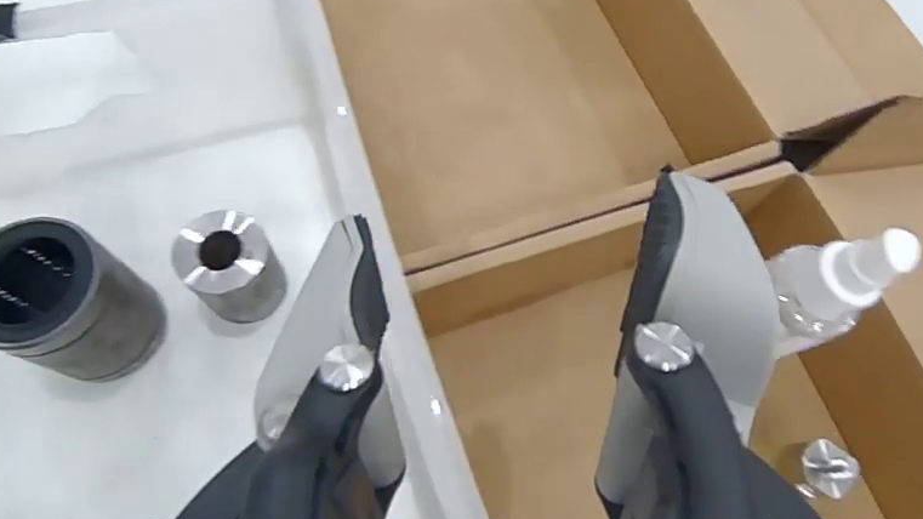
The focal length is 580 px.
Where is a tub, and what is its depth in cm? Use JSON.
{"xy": [325, 50], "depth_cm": 24.6}
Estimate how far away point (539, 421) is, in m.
0.288
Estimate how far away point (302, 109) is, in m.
0.329
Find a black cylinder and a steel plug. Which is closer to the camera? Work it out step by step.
Black cylinder: pixel (62, 318), depth ≈ 21.0 cm
Steel plug: pixel (232, 267), depth ≈ 24.8 cm
Comparison: 21.0 < 24.8
Answer: black cylinder
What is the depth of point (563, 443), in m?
0.286
